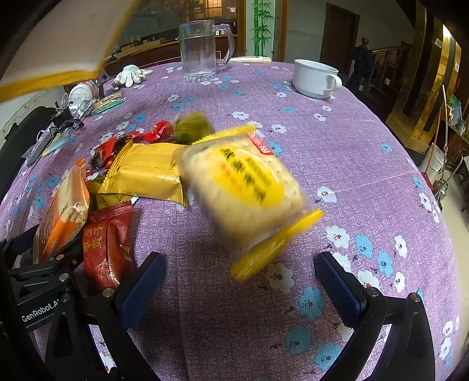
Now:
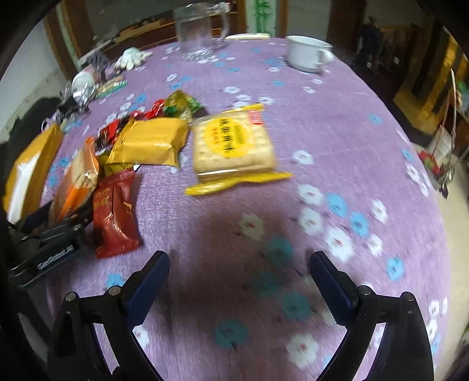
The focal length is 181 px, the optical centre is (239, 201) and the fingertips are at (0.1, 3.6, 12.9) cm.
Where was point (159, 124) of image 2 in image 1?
[161, 151]
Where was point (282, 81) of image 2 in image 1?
[291, 107]
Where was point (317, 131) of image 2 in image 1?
[334, 163]
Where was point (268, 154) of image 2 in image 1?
[296, 194]
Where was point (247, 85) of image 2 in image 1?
[256, 111]
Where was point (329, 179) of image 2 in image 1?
[353, 217]
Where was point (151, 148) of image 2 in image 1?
[154, 180]
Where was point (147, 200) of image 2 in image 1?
[149, 243]
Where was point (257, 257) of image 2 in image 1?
[287, 311]
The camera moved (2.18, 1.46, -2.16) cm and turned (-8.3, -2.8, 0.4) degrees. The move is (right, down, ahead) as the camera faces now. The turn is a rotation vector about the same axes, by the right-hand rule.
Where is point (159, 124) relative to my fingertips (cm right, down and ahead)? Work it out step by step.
Same point in image 1: (161, 151)
Lens distortion: too large to triangulate
Estimated depth ≈ 15.3 cm
Right of the camera ≈ -7.9 cm
Down from the camera ≈ -7.6 cm
Offset = (right, down, depth) - fingertips = (-7.9, -7.6, 15.3) - (0.1, 3.6, 12.9) = (-8.0, -11.2, 2.4) cm
Would closing now pinch that exact spot? no
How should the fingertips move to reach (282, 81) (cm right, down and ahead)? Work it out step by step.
Same point in image 1: (291, 107)
Lens distortion: large, but it has little effect on this depth
With the camera's turn undone = (291, 107) rotated by (8.3, 2.8, -0.4) degrees = (305, 68)
Shift in x = 305 - 282 = 23 px
Pixels from centre = 305 - 239 = 66 px
Depth = (focal length × move right - pixels from centre × move ahead) / shift = (181 × 2.18 - 66 × (-2.16)) / 23 = (394.58 - (-142.56)) / 23 = 537.14 / 23 = 23.4 cm
Right of the camera ≈ 6.8 cm
Down from the camera ≈ -19.1 cm
Offset = (right, down, depth) - fingertips = (6.8, -19.1, 23.4) - (0.1, 3.6, 12.9) = (6.7, -22.7, 10.5) cm
Would closing now pinch that exact spot? no
